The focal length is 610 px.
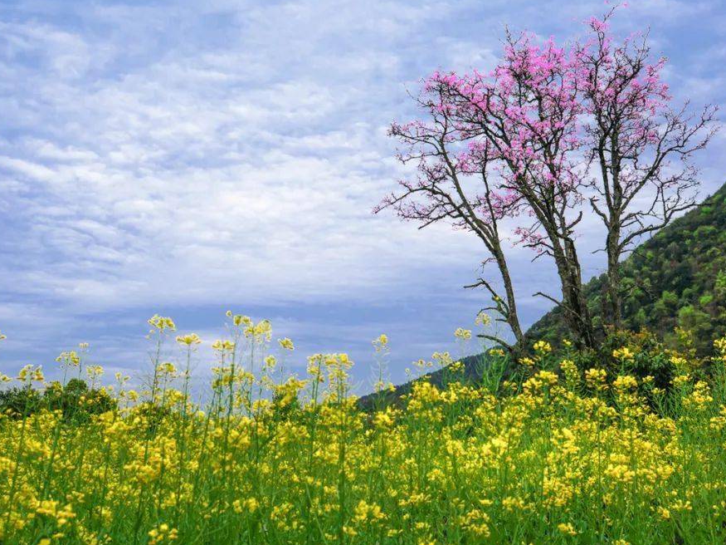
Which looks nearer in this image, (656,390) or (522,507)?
(522,507)

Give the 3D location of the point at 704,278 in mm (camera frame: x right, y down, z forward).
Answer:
(13174, 240, 23195)

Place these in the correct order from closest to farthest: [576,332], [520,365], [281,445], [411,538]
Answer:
[411,538], [281,445], [520,365], [576,332]

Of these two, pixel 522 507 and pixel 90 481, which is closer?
pixel 522 507

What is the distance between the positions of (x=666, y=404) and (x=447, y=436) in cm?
877

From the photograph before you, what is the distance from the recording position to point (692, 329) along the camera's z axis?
2001 centimetres

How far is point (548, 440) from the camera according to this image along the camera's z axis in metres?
7.63

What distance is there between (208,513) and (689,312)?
21043mm

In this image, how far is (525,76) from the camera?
1980 centimetres

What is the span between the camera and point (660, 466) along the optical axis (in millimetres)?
5364

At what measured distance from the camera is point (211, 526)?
438cm

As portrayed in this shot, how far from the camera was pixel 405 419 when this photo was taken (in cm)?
699

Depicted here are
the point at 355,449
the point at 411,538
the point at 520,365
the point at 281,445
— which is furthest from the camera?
the point at 520,365

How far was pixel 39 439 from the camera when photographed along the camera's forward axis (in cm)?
688

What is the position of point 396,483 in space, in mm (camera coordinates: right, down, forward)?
(293, 1856, 5357)

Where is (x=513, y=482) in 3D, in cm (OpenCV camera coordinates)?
(142, 197, 571)

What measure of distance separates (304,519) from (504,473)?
1.68m

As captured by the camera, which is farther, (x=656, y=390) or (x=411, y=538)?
(x=656, y=390)

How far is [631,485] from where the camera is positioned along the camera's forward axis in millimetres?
5087

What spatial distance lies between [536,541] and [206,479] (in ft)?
8.20

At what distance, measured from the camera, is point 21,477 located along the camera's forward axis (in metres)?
5.78

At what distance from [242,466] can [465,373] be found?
6.07 m

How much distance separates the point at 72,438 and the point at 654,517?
640cm
